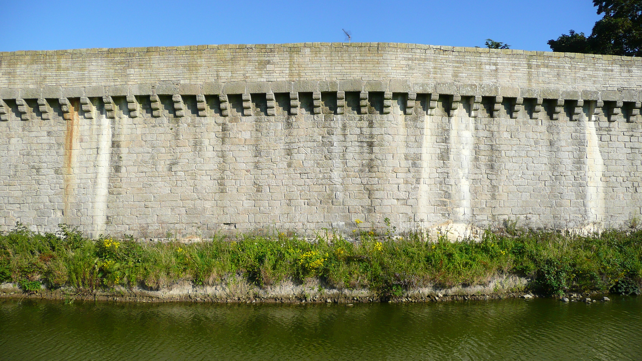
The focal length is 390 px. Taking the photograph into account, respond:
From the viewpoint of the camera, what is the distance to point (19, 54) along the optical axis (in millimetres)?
9594

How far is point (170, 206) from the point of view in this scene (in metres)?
9.29

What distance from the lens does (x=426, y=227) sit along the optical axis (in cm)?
925

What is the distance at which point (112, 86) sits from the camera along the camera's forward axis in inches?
365

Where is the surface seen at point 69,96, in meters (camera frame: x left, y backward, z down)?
(6.07, -9.36, -2.03)

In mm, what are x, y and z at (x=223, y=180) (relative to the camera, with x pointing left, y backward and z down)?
(2352, -9312, -2)

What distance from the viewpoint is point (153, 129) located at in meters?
9.48

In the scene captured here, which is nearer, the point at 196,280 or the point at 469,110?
the point at 196,280

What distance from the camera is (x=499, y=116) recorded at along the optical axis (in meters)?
9.72

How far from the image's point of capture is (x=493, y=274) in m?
8.31

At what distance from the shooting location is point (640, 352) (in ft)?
19.6

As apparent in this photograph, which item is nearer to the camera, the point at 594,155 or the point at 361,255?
the point at 361,255

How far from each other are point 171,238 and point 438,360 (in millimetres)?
6432

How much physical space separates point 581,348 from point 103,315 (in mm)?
8408

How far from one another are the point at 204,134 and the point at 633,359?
915cm

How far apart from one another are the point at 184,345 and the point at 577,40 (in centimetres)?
1906

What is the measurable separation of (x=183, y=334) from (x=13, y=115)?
7457 mm

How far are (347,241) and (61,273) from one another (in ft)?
20.1

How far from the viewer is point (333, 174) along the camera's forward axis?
9.26 meters

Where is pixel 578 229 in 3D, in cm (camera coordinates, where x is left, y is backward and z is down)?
(-643, -968, 122)
